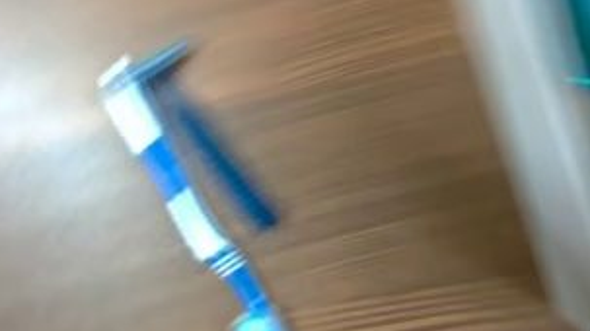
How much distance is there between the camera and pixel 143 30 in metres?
0.35

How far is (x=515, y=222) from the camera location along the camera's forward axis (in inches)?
13.31

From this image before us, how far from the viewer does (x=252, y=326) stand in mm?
345

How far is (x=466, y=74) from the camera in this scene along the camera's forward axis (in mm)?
337

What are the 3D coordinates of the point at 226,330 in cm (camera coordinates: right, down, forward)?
(-3.8, 9.0, 35.2)

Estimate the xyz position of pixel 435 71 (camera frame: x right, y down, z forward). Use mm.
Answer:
(75, -51, 338)

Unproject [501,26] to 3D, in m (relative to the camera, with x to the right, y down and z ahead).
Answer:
(0.093, -0.063, 0.283)

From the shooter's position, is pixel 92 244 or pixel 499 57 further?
pixel 92 244

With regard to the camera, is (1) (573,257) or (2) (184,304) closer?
(1) (573,257)

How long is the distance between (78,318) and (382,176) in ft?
0.61

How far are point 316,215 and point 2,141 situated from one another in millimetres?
183

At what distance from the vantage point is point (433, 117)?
0.34 m

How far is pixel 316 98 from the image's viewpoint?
0.34 meters

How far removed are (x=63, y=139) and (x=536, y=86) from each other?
0.25m

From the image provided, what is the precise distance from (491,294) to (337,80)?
0.460 feet

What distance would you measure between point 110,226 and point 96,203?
0.050 feet

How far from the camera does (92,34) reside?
0.35 metres

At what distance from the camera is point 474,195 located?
13.37 inches

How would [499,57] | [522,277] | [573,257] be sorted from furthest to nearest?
[522,277] > [499,57] > [573,257]

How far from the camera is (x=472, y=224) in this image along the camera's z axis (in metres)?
0.34

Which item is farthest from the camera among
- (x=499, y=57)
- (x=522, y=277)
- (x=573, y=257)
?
(x=522, y=277)

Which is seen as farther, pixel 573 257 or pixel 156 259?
pixel 156 259

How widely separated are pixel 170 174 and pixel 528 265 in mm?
198
